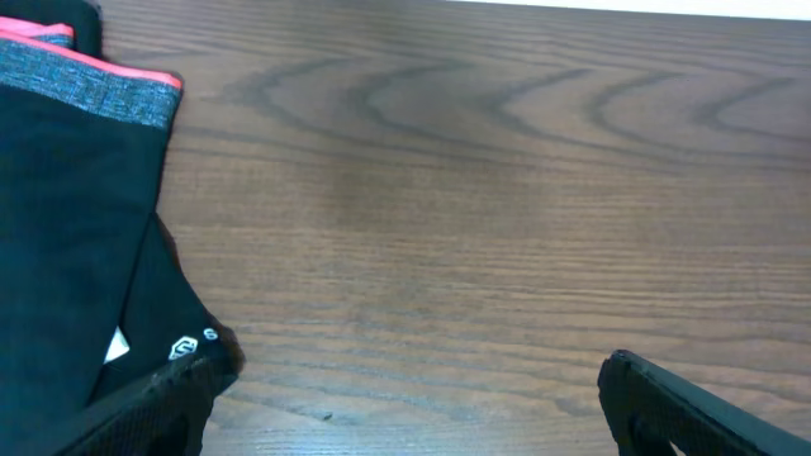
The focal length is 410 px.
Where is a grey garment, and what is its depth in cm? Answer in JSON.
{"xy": [133, 100], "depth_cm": 30.9}
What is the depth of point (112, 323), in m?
0.27
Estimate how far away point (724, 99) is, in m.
0.37
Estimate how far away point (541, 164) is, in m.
0.34
